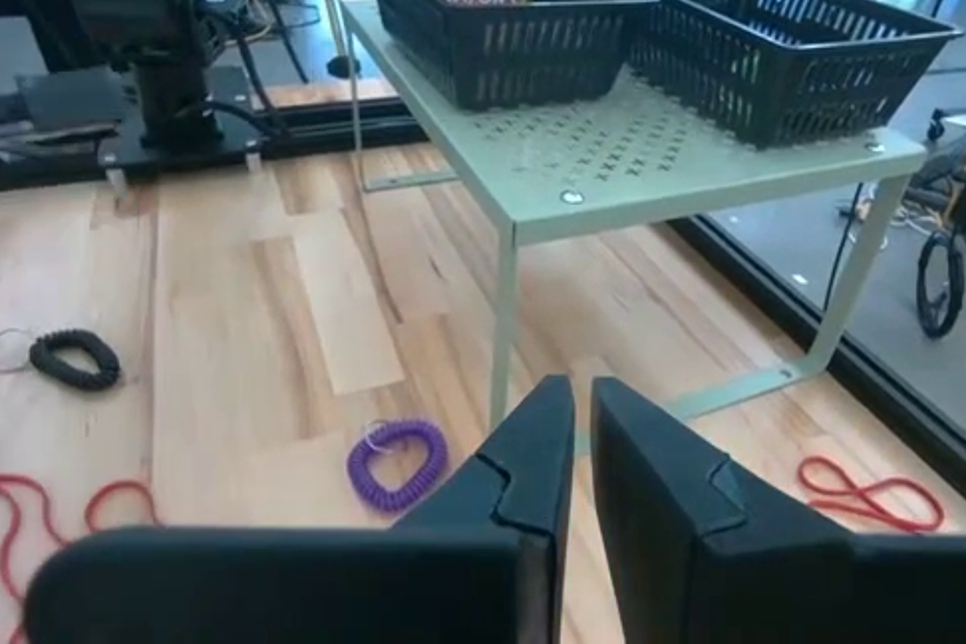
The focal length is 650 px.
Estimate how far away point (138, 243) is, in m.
0.467
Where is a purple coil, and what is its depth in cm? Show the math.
Pixel: (396, 432)
Opposite edges: (362, 497), (433, 425)
Size in pixels = √((433 - 362)² + (497 - 425)²) = 101 px
True size ≈ 5.1 cm
Distance = focal length × true size / size in pixels = 650 × 5.1 / 101 = 32.8 cm
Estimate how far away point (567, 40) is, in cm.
30.6
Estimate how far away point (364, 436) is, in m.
0.344
